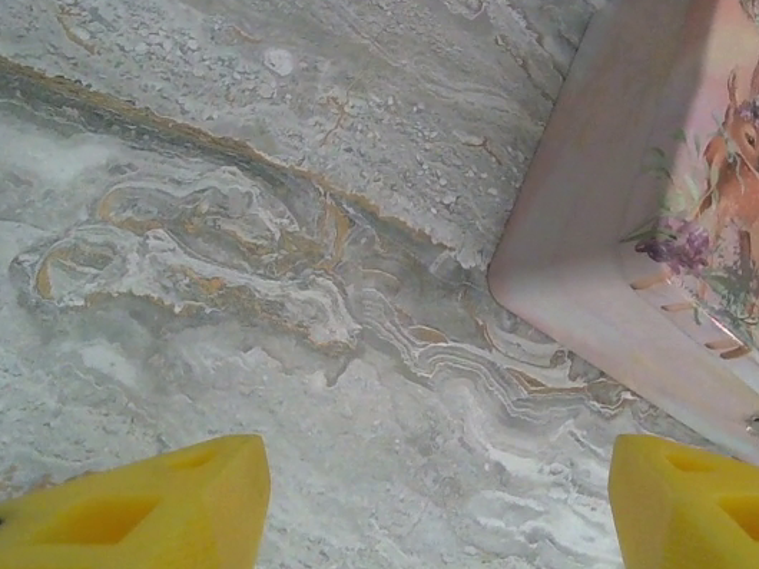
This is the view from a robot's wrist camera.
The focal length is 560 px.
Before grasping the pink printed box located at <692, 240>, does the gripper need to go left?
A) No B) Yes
A
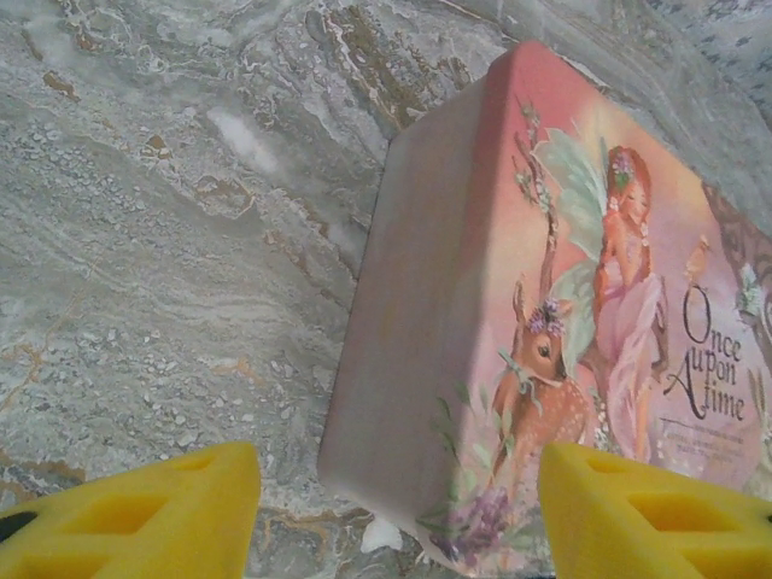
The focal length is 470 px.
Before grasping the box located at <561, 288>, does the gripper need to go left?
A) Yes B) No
B
